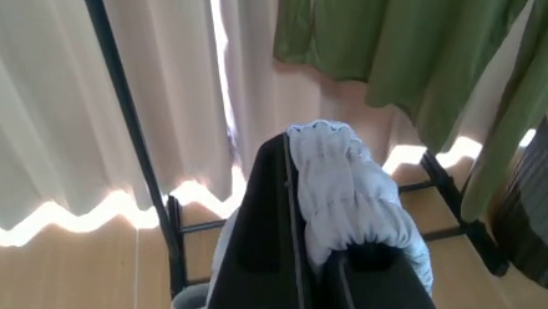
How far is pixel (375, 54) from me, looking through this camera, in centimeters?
70.3

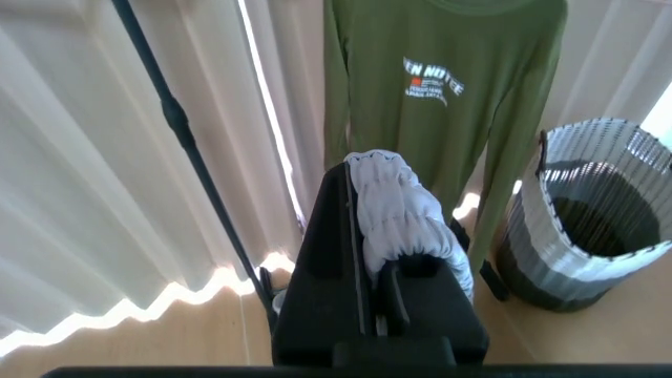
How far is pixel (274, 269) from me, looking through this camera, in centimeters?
129.5

